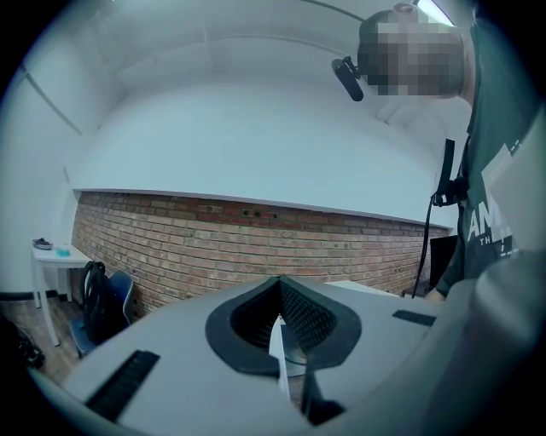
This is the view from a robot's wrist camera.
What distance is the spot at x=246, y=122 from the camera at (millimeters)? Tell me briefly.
Looks like 863 millimeters.
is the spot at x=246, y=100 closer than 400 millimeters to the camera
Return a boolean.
False
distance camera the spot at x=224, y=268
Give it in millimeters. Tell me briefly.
Maybe 739 millimeters.
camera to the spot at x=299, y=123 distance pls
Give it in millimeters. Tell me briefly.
930 millimeters.
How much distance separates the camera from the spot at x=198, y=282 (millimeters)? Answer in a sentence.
It's roughly 695 millimeters from the lens.
